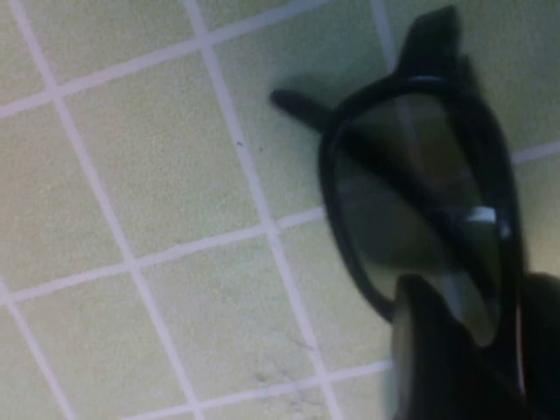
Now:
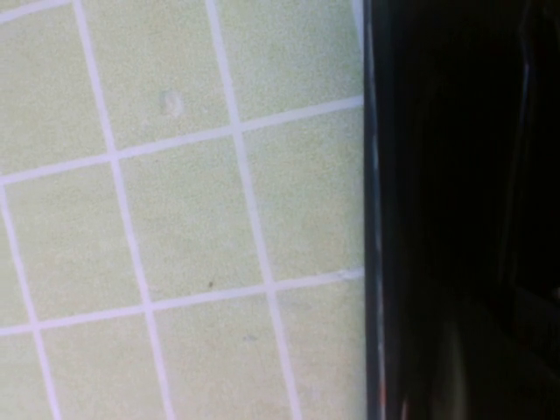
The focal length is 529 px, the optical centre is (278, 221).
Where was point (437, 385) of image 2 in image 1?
on the gripper
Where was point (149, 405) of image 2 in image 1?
out of view
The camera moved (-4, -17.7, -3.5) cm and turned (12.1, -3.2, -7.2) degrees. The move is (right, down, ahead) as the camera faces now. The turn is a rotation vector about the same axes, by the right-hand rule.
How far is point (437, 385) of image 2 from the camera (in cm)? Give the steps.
In image 1: it moves with the camera, so can't triangulate
Depth ≈ 12.6 cm
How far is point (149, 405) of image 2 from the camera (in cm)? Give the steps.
In image 1: out of view, so can't triangulate
Depth ≈ 17.3 cm
